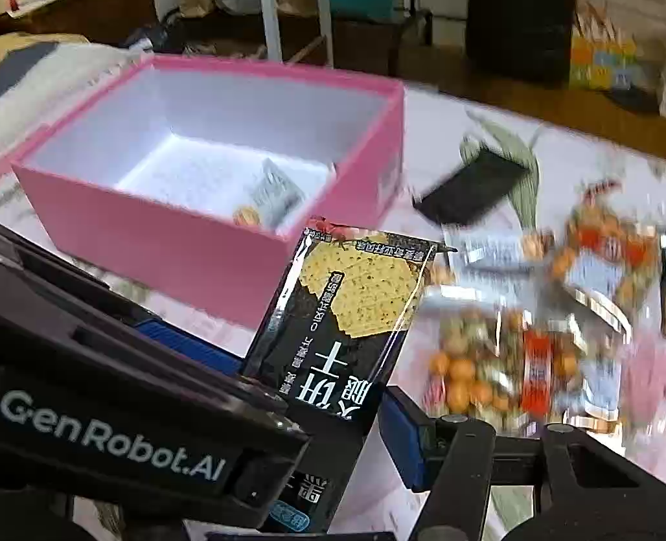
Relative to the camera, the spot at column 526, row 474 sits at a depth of 9 cm.
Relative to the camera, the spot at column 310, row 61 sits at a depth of 135 cm.
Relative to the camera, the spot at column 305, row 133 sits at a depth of 47 cm.
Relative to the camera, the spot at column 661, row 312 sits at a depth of 34 cm.
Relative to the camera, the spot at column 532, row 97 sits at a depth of 146 cm.
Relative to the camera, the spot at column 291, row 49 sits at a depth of 144 cm.
